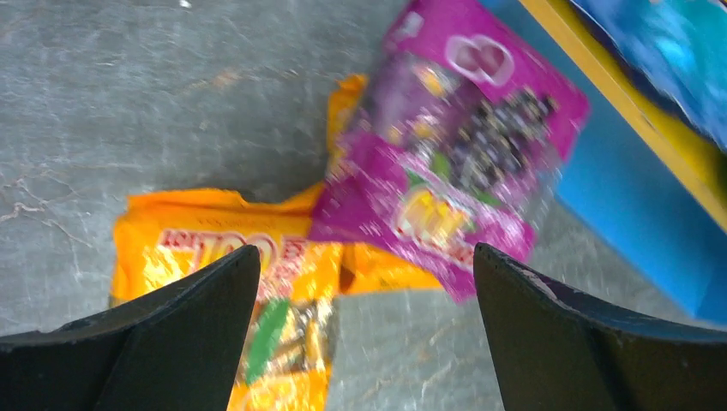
Query: For a person standing where the camera is and facing the same way, which hand, left or right, is nearer to the yellow board near (x=695, y=160)?
Result: Right.
Query: If you kept only the pixel columns with index above width / 2, would the part of the yellow board near (x=695, y=160) still be visible?
Result: Yes.
